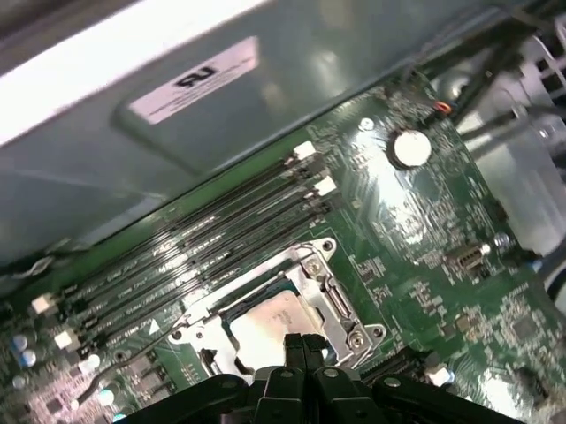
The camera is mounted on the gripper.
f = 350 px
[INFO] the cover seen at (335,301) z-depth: 18.6 centimeters
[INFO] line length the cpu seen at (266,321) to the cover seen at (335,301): 3.8 centimeters
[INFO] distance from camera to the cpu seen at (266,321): 18.2 centimeters
